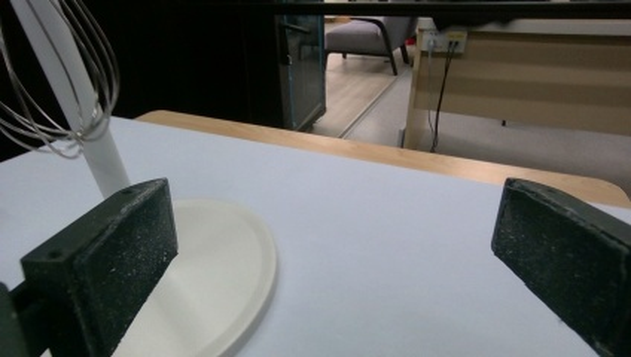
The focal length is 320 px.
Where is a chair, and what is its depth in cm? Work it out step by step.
Location: (372, 37)
Opposite edges: (337, 25), (404, 45)
Span in the image = sqrt((404 - 337)^2 + (45 - 25)^2) = 70 px
True span: about 72.7 cm
Depth = focal length * true span / span in the image = 320 * 72.7 / 70 = 332.3 cm
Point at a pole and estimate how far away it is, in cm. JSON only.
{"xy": [104, 159], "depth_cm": 20.9}
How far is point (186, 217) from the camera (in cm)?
33.2
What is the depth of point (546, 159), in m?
1.72
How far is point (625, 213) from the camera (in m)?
0.32
